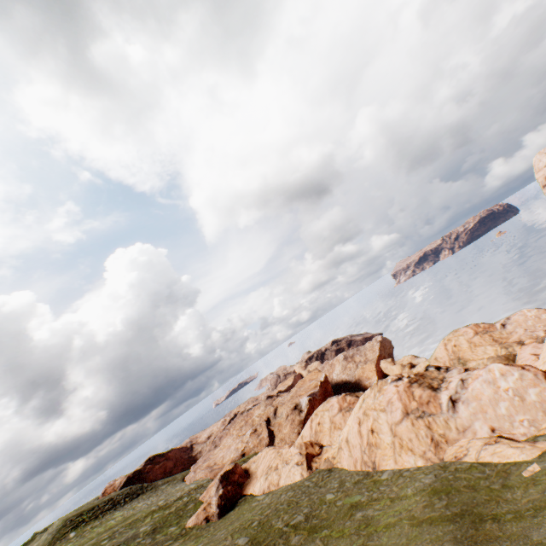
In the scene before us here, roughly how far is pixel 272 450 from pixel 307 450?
8.99 metres

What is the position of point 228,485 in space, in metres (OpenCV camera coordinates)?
(-5.79, 27.40, 35.28)

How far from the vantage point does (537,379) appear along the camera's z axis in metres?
19.4

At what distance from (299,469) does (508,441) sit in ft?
66.2

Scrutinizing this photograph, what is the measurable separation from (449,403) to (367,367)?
178 ft

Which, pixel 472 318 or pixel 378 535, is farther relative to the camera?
pixel 472 318

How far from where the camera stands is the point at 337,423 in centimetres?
3659

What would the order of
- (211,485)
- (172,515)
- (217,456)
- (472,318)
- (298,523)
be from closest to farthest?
(298,523), (172,515), (211,485), (217,456), (472,318)

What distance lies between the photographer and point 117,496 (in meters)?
55.8

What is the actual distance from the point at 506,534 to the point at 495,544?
0.80 m

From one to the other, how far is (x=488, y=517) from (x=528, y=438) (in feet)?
32.2

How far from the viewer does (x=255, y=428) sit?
193 ft

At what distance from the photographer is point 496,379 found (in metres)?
20.8

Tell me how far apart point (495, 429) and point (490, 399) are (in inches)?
79.9

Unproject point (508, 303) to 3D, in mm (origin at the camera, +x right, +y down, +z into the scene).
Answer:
(59620, 7655, 69000)

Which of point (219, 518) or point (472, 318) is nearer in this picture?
point (219, 518)

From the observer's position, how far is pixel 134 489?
57531 mm

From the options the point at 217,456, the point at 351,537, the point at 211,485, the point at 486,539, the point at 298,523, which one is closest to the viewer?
the point at 486,539

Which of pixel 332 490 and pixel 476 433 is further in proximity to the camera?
pixel 332 490

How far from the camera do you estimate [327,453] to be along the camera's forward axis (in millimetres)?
30719

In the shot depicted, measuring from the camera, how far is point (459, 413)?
834 inches

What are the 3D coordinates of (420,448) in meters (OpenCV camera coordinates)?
(11.64, 13.87, 21.59)

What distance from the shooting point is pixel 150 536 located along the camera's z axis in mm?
30609
